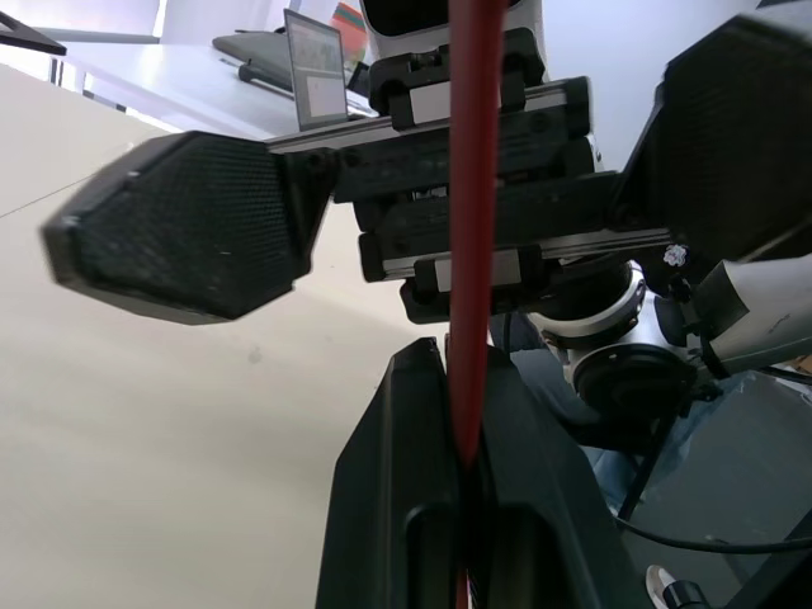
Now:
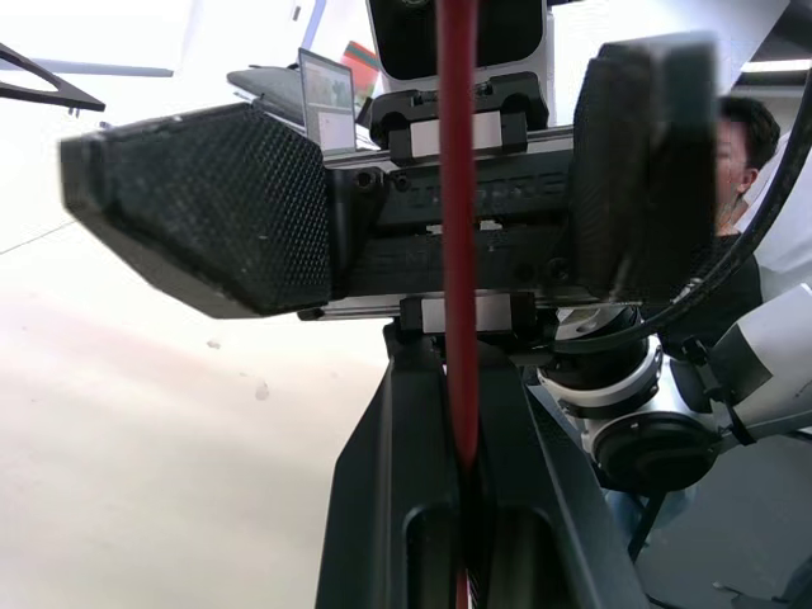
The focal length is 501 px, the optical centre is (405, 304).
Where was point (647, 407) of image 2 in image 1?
[626, 339]
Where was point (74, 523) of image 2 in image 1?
[75, 457]
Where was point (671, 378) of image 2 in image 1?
[653, 313]
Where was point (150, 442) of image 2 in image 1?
[146, 386]
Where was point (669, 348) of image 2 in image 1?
[655, 285]
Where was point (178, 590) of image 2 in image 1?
[178, 516]
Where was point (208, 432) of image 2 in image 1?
[203, 377]
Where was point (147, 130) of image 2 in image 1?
moved
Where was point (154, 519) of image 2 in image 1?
[152, 454]
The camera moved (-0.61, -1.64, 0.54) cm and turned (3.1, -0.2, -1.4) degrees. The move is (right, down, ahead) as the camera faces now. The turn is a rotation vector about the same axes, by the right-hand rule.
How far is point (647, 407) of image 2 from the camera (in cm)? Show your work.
In image 1: (626, 339)
Lens distortion: small
Corrected for the turn = (626, 339) rotated by (-3.1, 0.2, 1.4) degrees = (628, 372)
Parallax in y = 372 - 407 = -35 px
Pixels from centre = 372 - 304 = 68 px
Depth = (focal length * move down - pixels from centre * move ahead) / parallax = (501 * (-1.64) - 68 * 0.54) / (-35) = (-821.64 - 36.72) / (-35) = -858.36 / (-35) = 24.5 cm
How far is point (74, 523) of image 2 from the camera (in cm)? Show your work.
In image 1: (75, 457)
Lens distortion: small
Corrected for the turn = (75, 457) rotated by (-3.1, 0.2, 1.4) degrees = (68, 478)
Parallax in y = 478 - 523 = -45 px
Pixels from centre = 478 - 304 = 174 px
Depth = (focal length * move down - pixels from centre * move ahead) / parallax = (501 * (-1.64) - 174 * 0.54) / (-45) = (-821.64 - 93.96) / (-45) = -915.6 / (-45) = 20.3 cm
